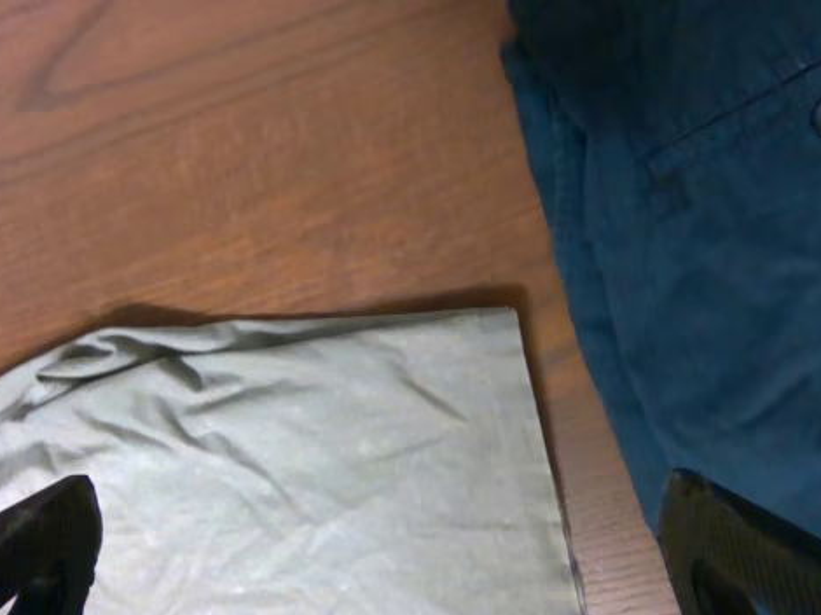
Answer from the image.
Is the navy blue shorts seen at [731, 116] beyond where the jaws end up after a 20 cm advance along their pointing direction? No
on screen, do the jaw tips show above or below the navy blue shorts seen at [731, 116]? Below
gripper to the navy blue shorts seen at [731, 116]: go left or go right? Right
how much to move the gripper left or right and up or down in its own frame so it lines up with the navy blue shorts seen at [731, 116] Right by 14.5 cm; up by 4.9 cm
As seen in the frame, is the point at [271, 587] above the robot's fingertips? No
